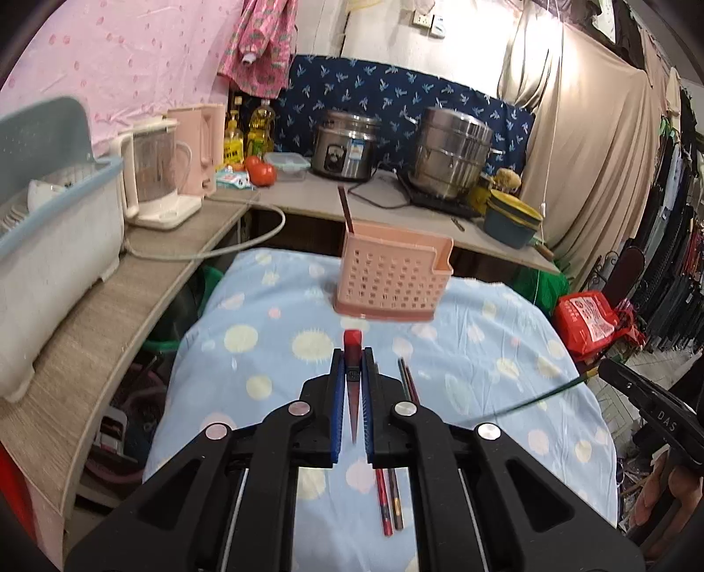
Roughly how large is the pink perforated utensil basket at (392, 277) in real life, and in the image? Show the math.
Physical size ≈ 15.9 cm
Edges: (388, 319), (402, 228)
Apparent size = √((402 - 388)² + (319 - 228)²) = 92 px
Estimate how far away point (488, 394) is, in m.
0.365
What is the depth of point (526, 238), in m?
0.806
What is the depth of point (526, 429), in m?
0.311
